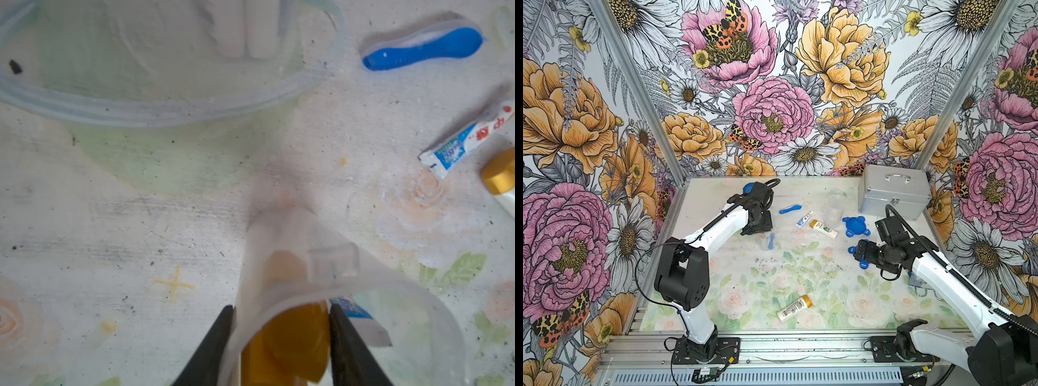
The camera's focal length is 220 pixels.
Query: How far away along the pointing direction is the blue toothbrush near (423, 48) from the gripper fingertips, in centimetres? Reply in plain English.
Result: Still 15.4 centimeters.
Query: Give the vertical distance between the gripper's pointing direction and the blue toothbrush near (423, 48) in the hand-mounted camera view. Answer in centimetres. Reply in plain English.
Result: Around 10.4 centimeters up, I think.
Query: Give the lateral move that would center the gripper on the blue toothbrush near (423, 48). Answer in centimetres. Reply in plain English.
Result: 11.7 centimeters to the right, approximately.
